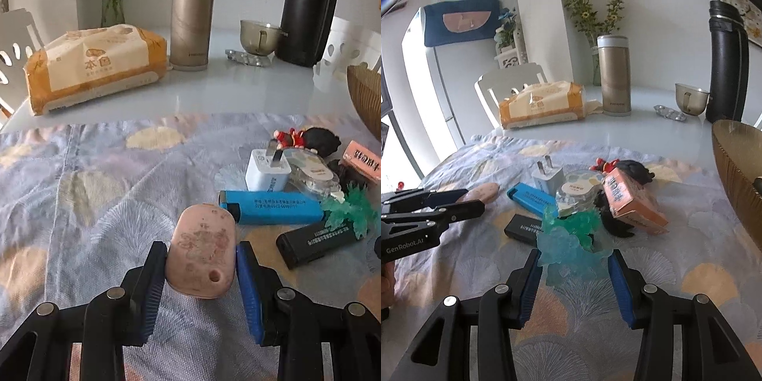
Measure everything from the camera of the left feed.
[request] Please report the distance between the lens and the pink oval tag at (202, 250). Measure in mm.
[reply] 116
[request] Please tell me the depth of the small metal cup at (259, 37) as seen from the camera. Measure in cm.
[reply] 44.8
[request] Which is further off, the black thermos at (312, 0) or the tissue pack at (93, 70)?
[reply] black thermos
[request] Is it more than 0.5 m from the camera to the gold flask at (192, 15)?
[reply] No.
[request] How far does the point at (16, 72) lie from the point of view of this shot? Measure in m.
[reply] 0.407
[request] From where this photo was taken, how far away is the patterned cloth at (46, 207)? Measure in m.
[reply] 0.160
